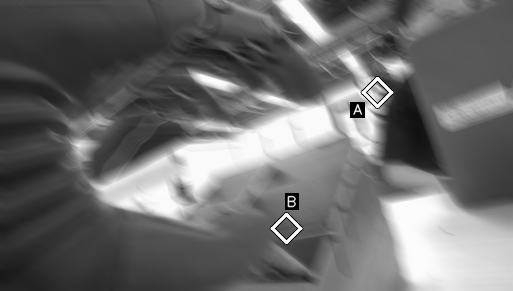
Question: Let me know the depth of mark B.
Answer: Roughly 236mm.

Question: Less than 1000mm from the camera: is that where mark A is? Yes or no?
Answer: No.

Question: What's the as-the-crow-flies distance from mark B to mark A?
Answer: Roughly 1806mm.

